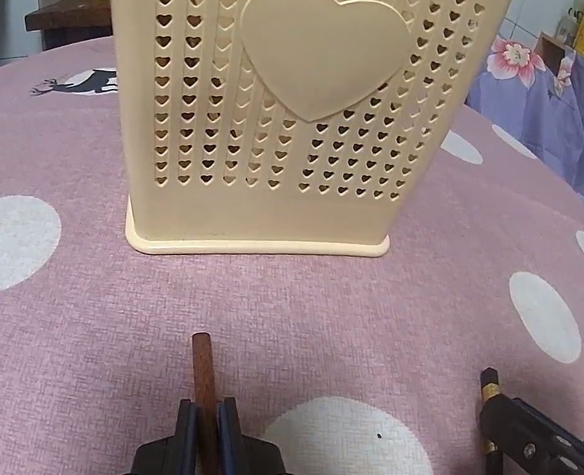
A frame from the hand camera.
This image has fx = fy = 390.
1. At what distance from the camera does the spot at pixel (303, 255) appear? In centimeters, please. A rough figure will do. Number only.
19
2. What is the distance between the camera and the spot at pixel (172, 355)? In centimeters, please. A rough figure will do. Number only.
13
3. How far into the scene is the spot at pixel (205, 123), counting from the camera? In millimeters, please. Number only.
131
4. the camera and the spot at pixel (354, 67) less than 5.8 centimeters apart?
No.
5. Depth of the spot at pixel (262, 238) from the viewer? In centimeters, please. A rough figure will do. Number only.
18
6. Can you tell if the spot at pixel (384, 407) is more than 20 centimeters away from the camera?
No.
